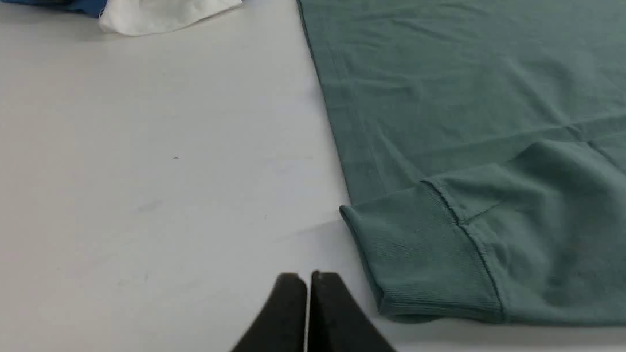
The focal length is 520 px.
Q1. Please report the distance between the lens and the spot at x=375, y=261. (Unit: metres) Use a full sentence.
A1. Seen from the camera, the spot at x=375, y=261 lies at a depth of 0.270m.

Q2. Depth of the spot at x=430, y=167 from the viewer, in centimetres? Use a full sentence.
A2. From where the picture was taken, the spot at x=430, y=167 is about 33.5cm away.

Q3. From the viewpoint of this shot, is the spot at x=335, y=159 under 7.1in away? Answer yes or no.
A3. No

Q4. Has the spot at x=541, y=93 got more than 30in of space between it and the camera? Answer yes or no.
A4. No

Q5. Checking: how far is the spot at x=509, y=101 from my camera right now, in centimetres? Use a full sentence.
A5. The camera sees the spot at x=509, y=101 at a depth of 38.1cm.

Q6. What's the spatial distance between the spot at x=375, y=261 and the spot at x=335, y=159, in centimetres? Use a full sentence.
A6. The actual distance between the spot at x=375, y=261 and the spot at x=335, y=159 is close to 9.7cm.

